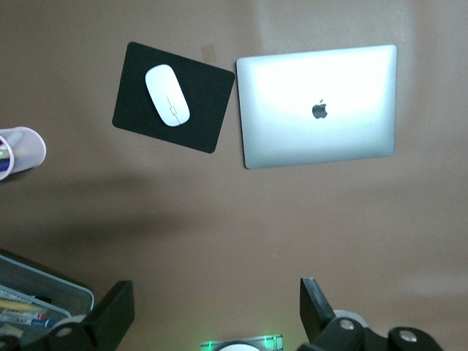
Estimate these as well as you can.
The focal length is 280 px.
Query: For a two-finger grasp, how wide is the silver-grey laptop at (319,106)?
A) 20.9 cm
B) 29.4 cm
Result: A
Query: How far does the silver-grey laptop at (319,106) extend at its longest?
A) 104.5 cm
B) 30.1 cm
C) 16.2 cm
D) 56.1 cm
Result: B
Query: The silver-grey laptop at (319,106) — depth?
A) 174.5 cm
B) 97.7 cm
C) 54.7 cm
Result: C
